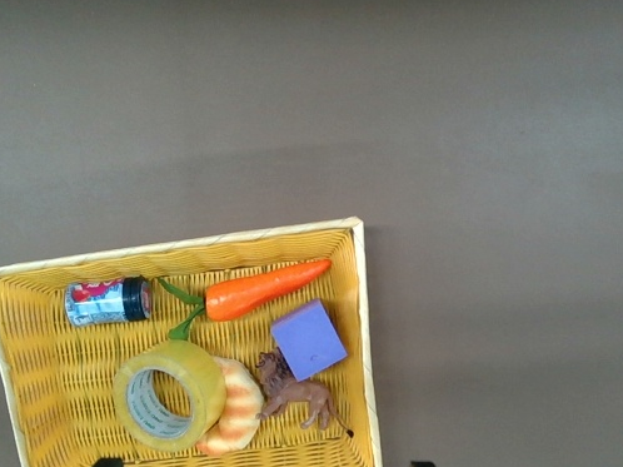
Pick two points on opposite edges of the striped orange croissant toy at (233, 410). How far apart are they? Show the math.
Real size ~ 10.0 cm
Edge pixels: (225, 452), (243, 366)
Apparent size = sqrt((243 - 225)**2 + (452 - 366)**2) = 88 px
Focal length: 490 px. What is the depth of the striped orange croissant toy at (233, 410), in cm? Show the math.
Depth = focal length * real size / apparent size = 490 * 10.0 / 88 = 55.7 cm
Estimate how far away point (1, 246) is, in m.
0.545
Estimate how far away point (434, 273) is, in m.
0.558
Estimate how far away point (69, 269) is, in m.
0.495
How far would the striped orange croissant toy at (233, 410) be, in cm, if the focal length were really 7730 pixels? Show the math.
Depth = focal length * real size / apparent size = 7730 * 10.0 / 88 = 878.4 cm
